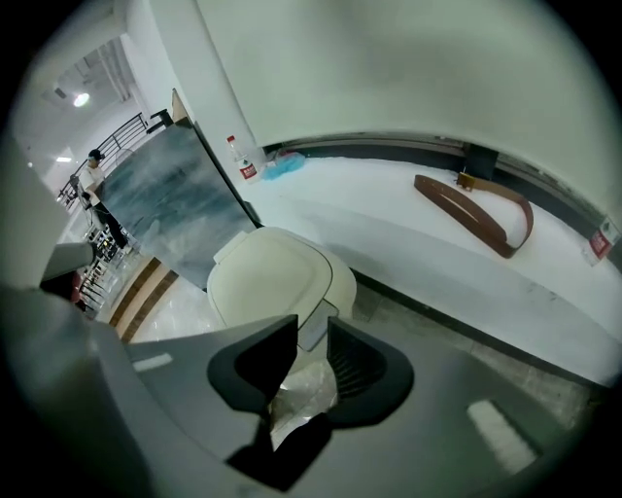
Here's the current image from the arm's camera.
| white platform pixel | (408, 242) |
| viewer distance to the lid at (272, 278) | 22.2 cm |
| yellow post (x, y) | No yellow post in view |
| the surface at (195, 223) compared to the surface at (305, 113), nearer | The surface at (305, 113) |
